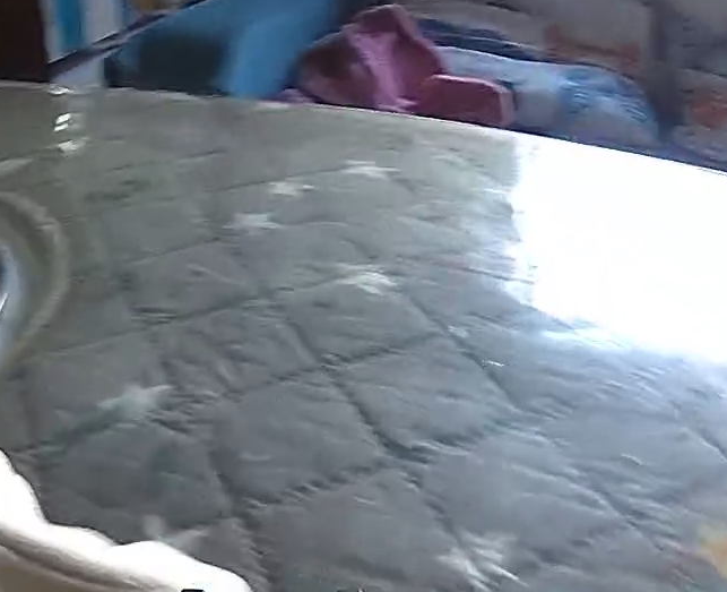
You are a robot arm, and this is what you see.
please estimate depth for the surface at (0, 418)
The camera is 26.6 cm from the surface at (0, 418).
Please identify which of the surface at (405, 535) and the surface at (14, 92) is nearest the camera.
The surface at (405, 535).
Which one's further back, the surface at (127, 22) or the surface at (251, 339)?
It would be the surface at (127, 22).
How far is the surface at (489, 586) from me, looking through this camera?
Somewhere near 21.4 cm.
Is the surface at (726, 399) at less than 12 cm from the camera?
no
